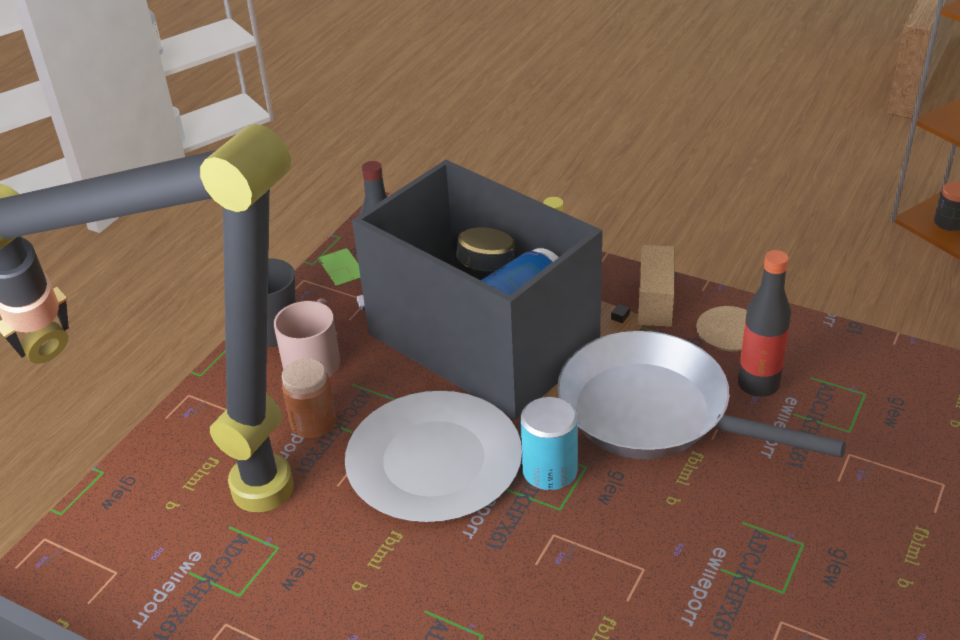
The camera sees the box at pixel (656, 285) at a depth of 6 ft.
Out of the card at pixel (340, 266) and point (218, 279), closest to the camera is the card at pixel (340, 266).
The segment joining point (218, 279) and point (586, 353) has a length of 5 ft.
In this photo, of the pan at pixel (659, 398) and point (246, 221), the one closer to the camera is point (246, 221).
